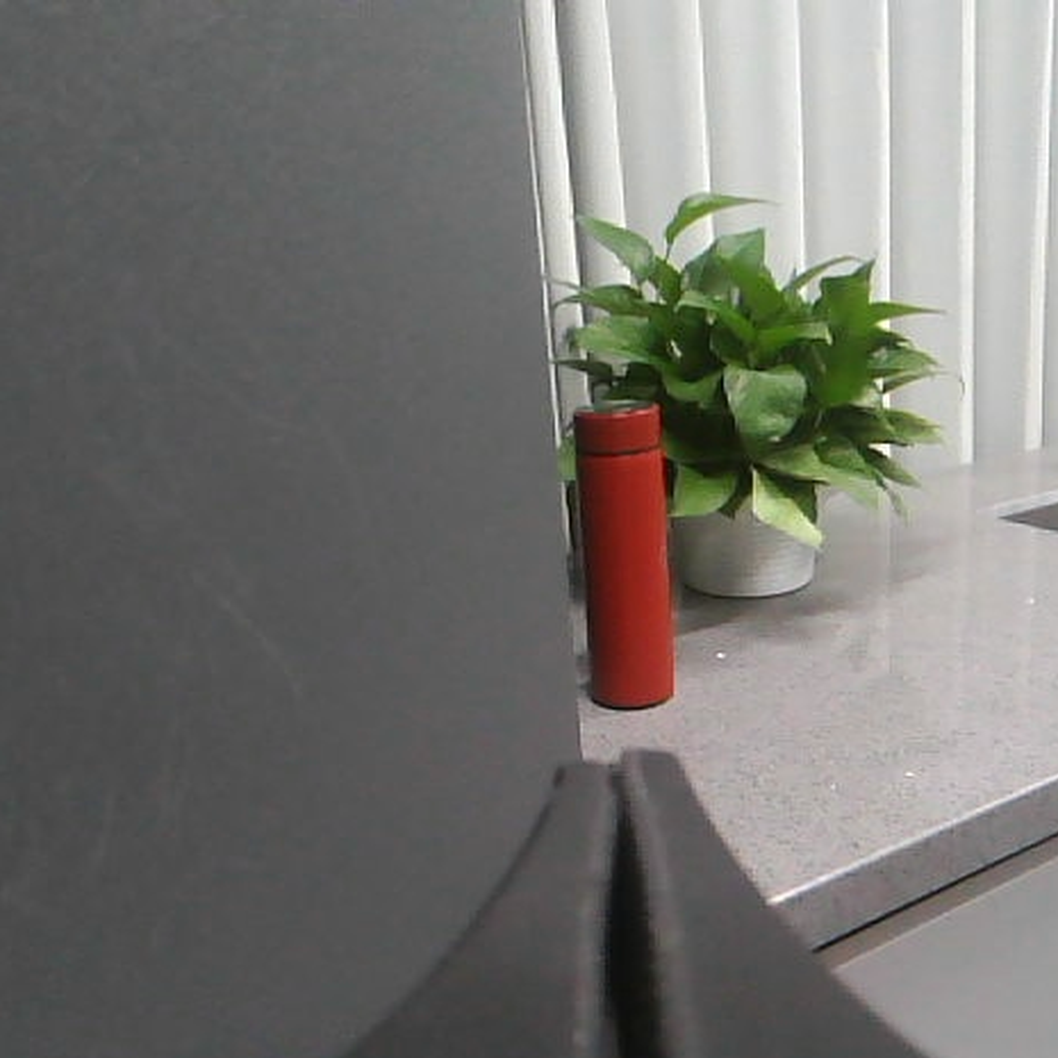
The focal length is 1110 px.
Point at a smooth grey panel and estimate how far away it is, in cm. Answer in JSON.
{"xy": [203, 501], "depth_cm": 26.8}
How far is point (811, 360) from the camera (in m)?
0.945
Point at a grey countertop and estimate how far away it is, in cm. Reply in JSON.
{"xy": [979, 683], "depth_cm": 82.8}
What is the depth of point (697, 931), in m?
0.080
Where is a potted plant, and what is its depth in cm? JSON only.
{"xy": [738, 433], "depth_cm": 89.9}
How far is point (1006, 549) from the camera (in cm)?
112.6
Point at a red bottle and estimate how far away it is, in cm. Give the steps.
Pixel: (624, 558)
Endpoints: (616, 403), (635, 709)
Apparent span = sqrt((635 - 616)**2 + (709 - 403)**2) = 307 px
Physical span ~ 22.7 cm
Distance = focal length * physical span / apparent span = 1110 * 22.7 / 307 = 82.1 cm
